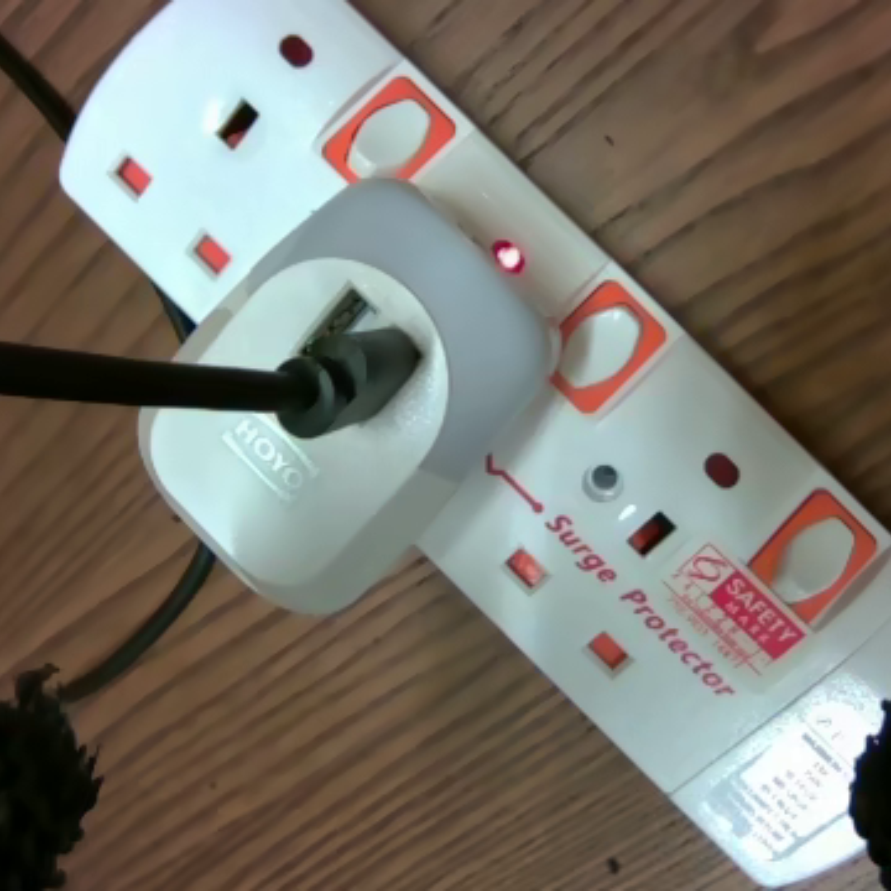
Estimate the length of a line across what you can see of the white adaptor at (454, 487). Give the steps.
Real span ≈ 7.7 cm
Endpoints: (338, 607), (645, 292)
Span in pixels = √((645 - 338)² + (607 - 292)²) = 440 px
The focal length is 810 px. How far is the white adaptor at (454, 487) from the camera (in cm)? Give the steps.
Distance from the camera = focal length × real span / span in pixels = 810 × 7.7 / 440 = 14.2 cm
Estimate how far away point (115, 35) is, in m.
0.177
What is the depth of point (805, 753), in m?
0.147
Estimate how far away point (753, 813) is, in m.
0.151
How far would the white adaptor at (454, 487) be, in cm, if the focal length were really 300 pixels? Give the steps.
Distance from the camera = focal length × real span / span in pixels = 300 × 7.7 / 440 = 5.2 cm
